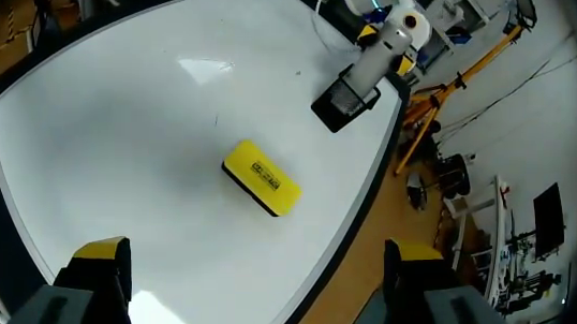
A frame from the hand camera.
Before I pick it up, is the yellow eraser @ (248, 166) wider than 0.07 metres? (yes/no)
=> No
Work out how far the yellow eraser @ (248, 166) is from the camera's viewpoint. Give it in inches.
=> 11.6
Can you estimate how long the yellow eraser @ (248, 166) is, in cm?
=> 10.9
